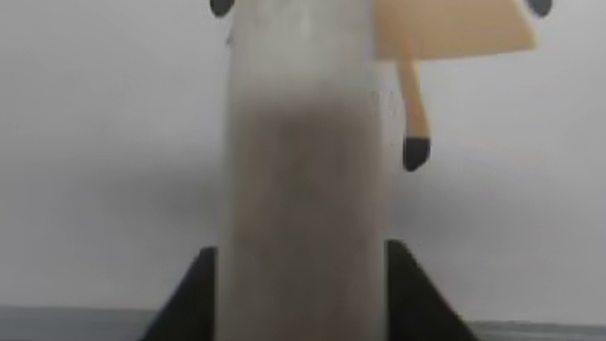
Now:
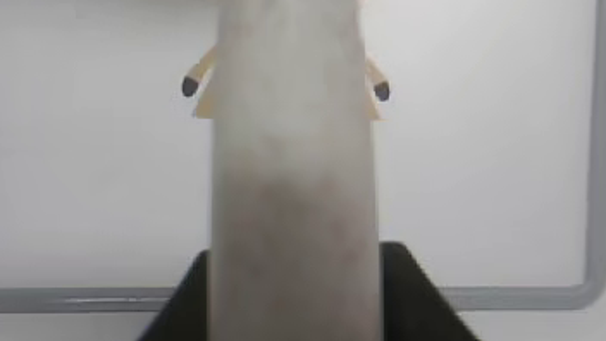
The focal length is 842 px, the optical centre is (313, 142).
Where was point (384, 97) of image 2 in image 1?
[543, 9]
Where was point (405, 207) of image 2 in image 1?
[567, 198]
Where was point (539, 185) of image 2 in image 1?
out of view
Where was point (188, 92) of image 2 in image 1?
[219, 9]
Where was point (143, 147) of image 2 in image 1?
[149, 97]
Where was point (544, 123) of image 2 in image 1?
out of view
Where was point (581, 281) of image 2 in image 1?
out of view
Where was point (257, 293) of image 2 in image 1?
moved
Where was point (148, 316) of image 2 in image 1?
out of view
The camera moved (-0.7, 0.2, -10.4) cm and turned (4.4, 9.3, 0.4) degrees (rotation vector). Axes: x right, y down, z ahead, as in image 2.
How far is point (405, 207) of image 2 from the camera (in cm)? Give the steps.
In image 1: (567, 198)
Lens distortion: small
Corrected for the turn = (567, 198) rotated by (-4.4, -9.3, -0.4) degrees = (426, 259)
Shift in y = 259 - 207 = 52 px
Pixels from centre = 259 - 142 = 117 px
Depth = (focal length * move down - pixels from centre * move ahead) / shift = (842 * 0.2 - 117 * (-10.4)) / 52 = (168.4 - (-1216.8)) / 52 = 1385.2 / 52 = 26.6 cm
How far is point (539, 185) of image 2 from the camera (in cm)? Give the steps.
In image 1: out of view, so can't triangulate
Depth: about 27.6 cm
